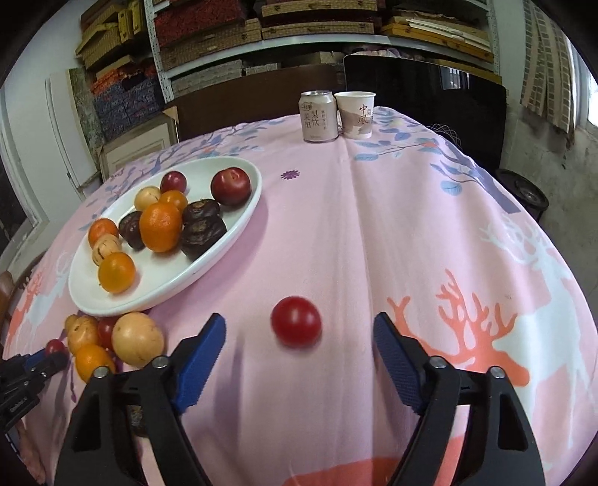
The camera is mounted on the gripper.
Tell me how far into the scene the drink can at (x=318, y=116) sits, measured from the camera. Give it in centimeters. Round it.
About 33 cm.
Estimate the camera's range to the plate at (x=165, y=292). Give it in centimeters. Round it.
About 13 cm.
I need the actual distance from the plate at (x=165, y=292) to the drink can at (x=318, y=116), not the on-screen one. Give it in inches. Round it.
About 14 in.
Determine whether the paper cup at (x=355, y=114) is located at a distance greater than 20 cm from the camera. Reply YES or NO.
YES.
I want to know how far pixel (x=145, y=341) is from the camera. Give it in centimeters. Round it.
About 12 cm.
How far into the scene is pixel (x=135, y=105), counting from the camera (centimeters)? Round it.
About 89 cm.
